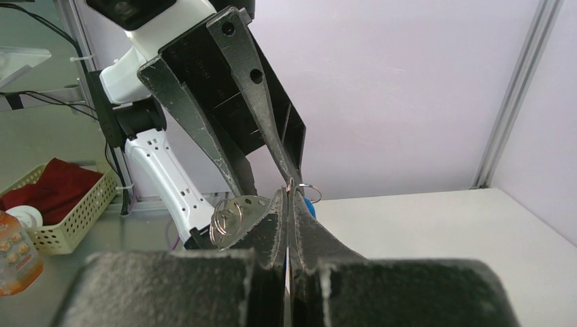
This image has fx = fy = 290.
Operator: What's the camera depth reading for the spot at pixel [425, 180] in cm? No need to be exact.
Robot: 89 cm
Operator: Along the viewing direction, how far away is the spot at pixel [165, 84] in cm? No need to be exact.
Robot: 18 cm
Operator: Checking: how far is the spot at pixel [203, 105] from my camera right now in cm? No need to be exact.
Robot: 20 cm
